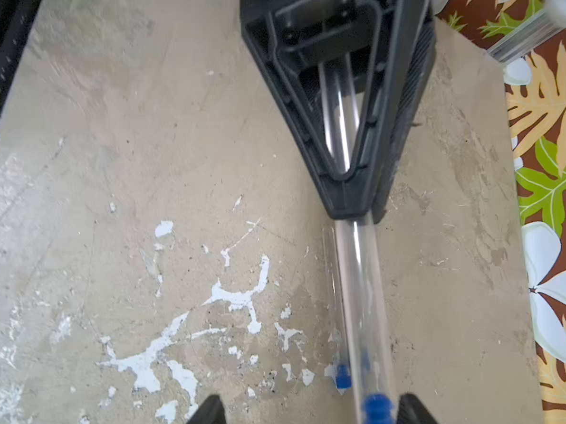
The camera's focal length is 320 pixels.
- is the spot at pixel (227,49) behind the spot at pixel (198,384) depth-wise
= yes
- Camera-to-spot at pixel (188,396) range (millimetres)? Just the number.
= 268
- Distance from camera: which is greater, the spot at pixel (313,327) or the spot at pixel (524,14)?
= spot at pixel (524,14)
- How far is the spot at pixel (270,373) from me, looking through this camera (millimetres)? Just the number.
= 299
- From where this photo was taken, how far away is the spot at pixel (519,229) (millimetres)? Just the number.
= 534
